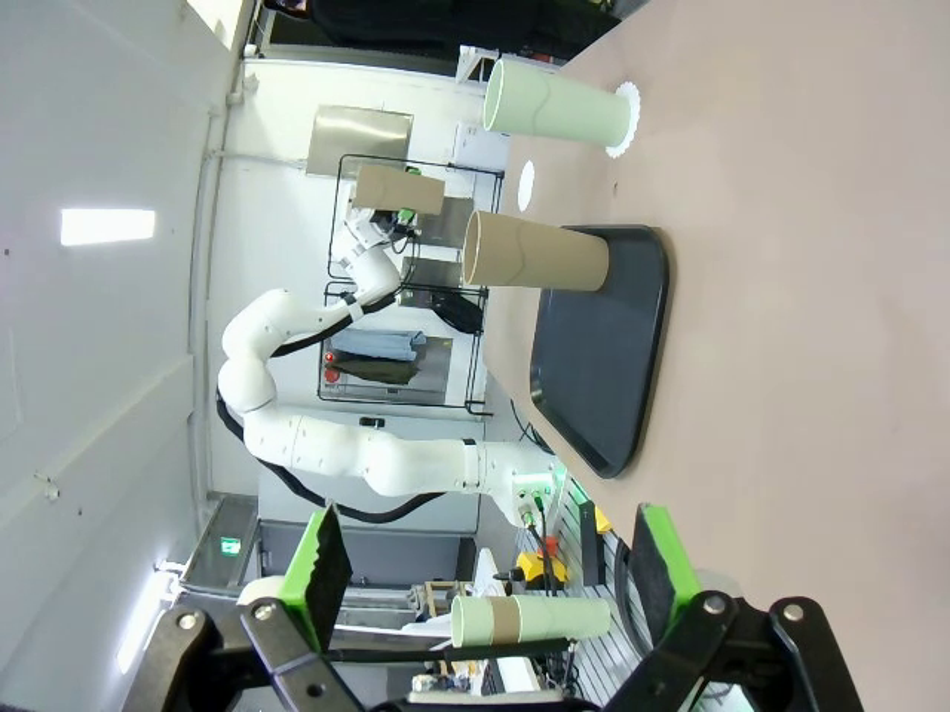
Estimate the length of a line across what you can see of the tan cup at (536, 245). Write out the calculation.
Physical size ≈ 6.8 cm
Endpoints: (533, 285), (539, 224)
Size in the image = √((539 − 533)² + (285 − 224)²) = 61 px
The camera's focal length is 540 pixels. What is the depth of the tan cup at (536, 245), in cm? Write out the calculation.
Depth = focal length × physical size ÷ size in the image = 540 × 6.8 ÷ 61 = 60.2 cm
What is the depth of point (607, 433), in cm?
57.0
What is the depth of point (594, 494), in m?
0.592
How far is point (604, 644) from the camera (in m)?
0.796
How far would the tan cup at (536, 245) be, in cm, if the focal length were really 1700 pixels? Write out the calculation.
Depth = focal length × physical size ÷ size in the image = 1700 × 6.8 ÷ 61 = 189.5 cm
